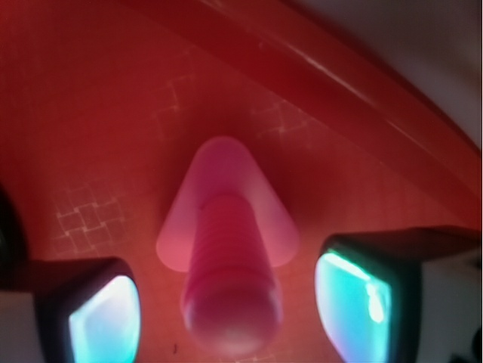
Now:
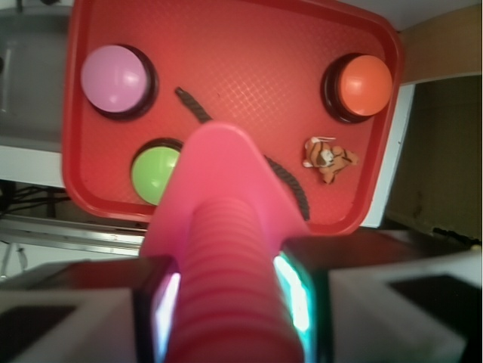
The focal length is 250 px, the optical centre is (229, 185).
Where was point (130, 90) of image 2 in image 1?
out of view
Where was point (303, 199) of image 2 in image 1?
out of view
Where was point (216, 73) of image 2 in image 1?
[162, 292]
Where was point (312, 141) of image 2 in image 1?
out of view
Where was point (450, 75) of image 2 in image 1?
out of view
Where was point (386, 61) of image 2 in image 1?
out of view
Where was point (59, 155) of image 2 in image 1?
out of view
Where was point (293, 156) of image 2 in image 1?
out of view
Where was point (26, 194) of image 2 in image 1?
out of view
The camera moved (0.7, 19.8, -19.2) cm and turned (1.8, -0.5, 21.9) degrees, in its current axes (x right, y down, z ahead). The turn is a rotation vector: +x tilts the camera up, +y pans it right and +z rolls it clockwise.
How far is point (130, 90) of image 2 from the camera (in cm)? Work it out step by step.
Match in image 1: out of view, so can't triangulate
Depth ≈ 27.2 cm
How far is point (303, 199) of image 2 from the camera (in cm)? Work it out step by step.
Match in image 1: out of view, so can't triangulate
Depth ≈ 33.9 cm
